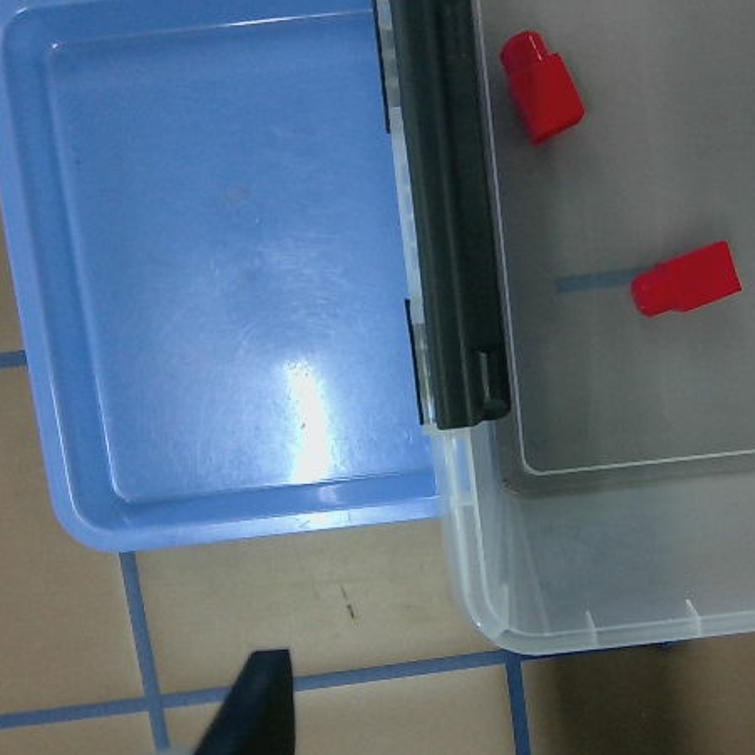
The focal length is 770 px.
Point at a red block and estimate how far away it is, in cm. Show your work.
Position in the image: (688, 280)
Opposite edges: (634, 299), (734, 266)
Apparent size = √((734 - 634)² + (299 - 266)²) = 105 px
Actual size ≈ 5.9 cm
Distance = focal length · actual size / apparent size = 770 · 5.9 / 105 = 43.3 cm
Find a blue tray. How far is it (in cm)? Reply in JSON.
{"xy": [220, 273], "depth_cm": 47.8}
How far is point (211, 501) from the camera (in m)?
0.49
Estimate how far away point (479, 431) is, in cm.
32.8
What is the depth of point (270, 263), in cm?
47.8
